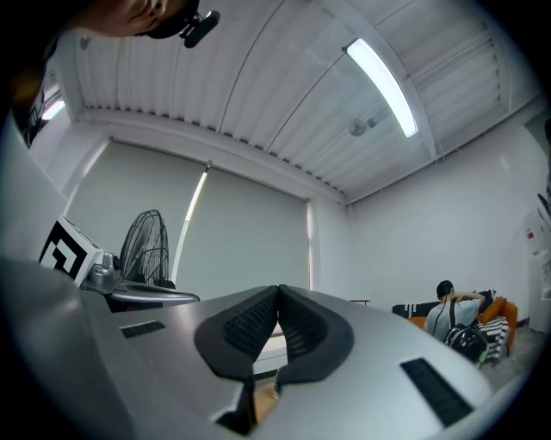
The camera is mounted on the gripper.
**Camera-to-point at 331,204 range? Round it.**
Around 2.7 m.

**What's the depth to the point at 222,173? Round it.**
Around 1.8 m.

**depth of the point at 358,279
Round it.**
Around 2.3 m.

**Work out how far the point at 160,199 is from the camera's viewpoint. Round it.**
Around 1.3 m.

**In terms of depth, which comes first from the camera: the point at 318,203 or the point at 362,149?**
The point at 362,149.

**How much distance separates the camera from the point at 295,190? Round it.**
Around 2.3 m.

**what's the real distance the point at 318,203 to the point at 362,149
Round it.**
Around 1.2 m.

